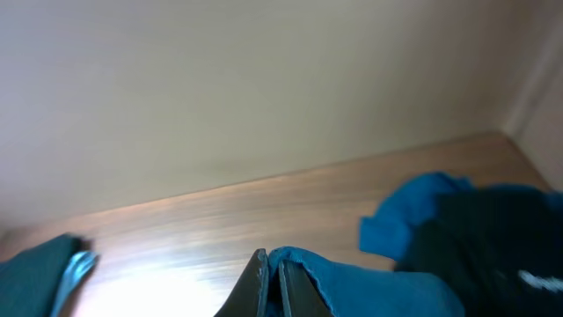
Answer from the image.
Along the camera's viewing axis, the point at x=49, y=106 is 59.0 centimeters out.
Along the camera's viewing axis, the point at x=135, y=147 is 69.9 centimeters out.
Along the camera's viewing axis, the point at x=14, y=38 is 47.9 centimeters out.
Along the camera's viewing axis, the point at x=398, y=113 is 65.3 centimeters out.
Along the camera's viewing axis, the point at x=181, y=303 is 64.6 centimeters out.
